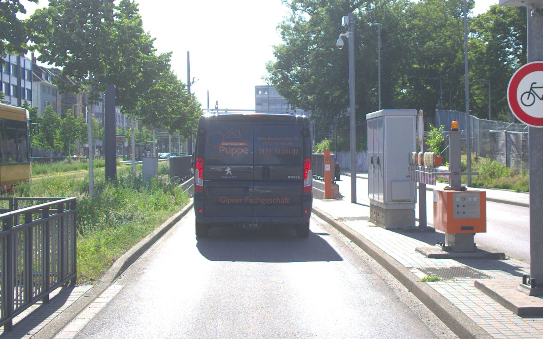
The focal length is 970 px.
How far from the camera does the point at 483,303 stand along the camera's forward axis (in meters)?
8.77

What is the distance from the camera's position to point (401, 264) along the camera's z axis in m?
11.8

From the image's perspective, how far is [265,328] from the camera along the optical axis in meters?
8.18

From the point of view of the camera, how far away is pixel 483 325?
25.6 feet

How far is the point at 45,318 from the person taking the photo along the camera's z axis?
8418 millimetres

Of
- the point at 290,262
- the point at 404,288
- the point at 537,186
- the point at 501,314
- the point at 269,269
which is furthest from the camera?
the point at 537,186

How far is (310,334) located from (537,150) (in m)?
32.5

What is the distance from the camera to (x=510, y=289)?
29.4 feet

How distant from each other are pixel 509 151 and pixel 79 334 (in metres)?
37.0

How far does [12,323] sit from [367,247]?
7947 millimetres

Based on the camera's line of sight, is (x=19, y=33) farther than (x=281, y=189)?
No

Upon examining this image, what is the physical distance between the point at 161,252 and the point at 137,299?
4.53m

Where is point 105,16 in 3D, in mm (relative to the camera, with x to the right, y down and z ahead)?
(-4030, -3637, 23755)

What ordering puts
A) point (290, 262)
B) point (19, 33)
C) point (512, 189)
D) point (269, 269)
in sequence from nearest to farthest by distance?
point (269, 269)
point (290, 262)
point (19, 33)
point (512, 189)

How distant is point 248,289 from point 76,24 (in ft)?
48.2

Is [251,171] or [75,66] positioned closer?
[251,171]

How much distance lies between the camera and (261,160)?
15813 mm

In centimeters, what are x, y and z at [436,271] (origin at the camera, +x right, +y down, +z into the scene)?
(191, 120, 1105)

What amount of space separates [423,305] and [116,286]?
3.35 m

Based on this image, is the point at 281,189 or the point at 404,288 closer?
the point at 404,288

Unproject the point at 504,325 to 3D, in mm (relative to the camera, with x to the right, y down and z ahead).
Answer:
(1898, 1282, 7817)

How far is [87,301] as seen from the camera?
937 centimetres

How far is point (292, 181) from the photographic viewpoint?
52.0 feet
